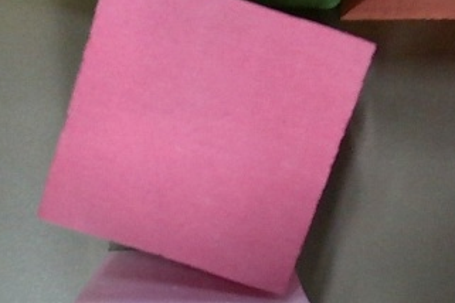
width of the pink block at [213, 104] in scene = 57 millimetres
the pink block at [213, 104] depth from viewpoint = 117 millimetres
